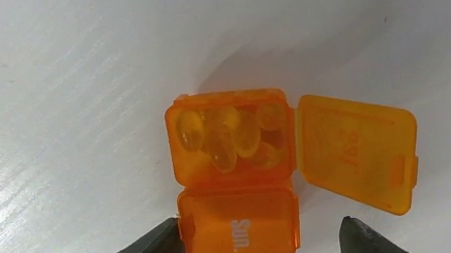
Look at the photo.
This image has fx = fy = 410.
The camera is 0.144 m above the work surface.
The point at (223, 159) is 0.024 m above the work surface.
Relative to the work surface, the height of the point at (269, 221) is 0.030 m.
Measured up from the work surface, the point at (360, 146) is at 0.040 m.
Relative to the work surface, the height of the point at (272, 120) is 0.024 m.
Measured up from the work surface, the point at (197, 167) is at 0.023 m.
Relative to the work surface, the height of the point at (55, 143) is 0.000 m.
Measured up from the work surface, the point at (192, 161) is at 0.023 m.
